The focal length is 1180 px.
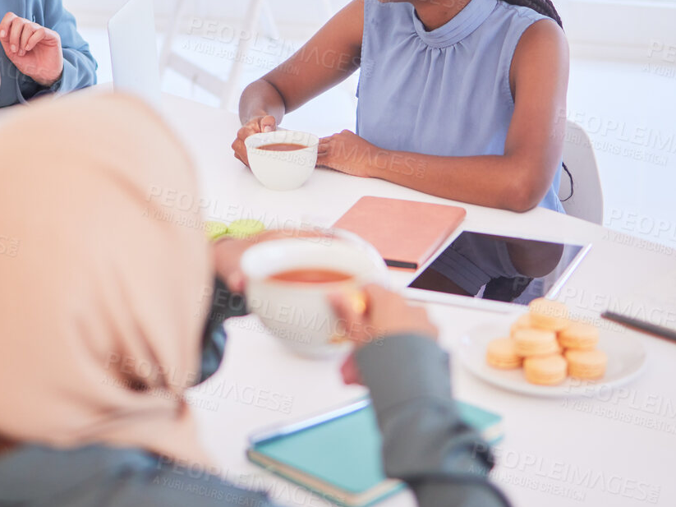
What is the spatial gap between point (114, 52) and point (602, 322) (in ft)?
2.78

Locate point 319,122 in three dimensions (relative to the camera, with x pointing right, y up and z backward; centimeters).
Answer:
(-7, 52, -467)

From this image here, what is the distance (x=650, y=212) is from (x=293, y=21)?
2706mm

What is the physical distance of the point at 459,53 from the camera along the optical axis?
2180 millimetres

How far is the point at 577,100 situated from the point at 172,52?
65.9 inches

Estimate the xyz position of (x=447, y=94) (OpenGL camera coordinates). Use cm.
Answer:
(20, 29, -220)

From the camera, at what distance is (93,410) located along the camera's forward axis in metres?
0.74

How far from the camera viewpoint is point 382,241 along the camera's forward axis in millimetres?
1629

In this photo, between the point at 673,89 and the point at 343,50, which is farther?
the point at 673,89

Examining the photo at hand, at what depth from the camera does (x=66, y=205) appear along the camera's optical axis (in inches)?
27.8

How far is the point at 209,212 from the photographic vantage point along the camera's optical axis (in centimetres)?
174

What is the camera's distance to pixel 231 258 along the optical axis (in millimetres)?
1271

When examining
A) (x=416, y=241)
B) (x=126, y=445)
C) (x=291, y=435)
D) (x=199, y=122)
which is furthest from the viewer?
(x=199, y=122)

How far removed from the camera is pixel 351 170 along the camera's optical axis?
6.31 ft

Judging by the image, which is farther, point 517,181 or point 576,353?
point 517,181

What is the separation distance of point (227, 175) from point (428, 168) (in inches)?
12.8

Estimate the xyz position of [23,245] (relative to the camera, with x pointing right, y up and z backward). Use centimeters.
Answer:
(-19, 0, -71)

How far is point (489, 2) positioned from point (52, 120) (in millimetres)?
1556

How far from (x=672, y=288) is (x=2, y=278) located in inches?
39.2

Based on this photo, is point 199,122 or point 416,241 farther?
point 199,122

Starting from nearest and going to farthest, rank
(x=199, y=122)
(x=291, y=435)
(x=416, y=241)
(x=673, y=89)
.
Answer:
(x=291, y=435), (x=416, y=241), (x=199, y=122), (x=673, y=89)

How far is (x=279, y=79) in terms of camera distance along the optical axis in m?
2.37

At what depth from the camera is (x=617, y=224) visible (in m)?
3.68
